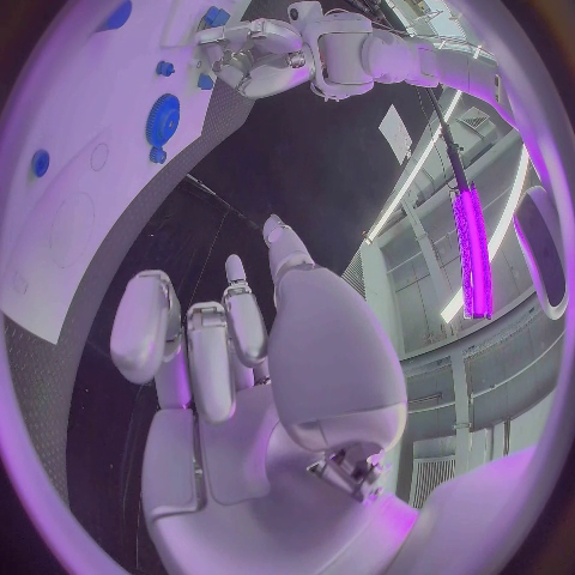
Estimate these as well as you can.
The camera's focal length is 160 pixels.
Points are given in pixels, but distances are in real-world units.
Input: Can you measure the point at [424, 225] to the point at [186, 181]? Round it.
Output: About 11 ft.
Input: Which is farther away in this picture, the point at [413, 197] or the point at [191, 151]?
Output: The point at [413, 197].
Input: depth from camera for the point at [422, 265]
Round it.
Output: About 7 ft.
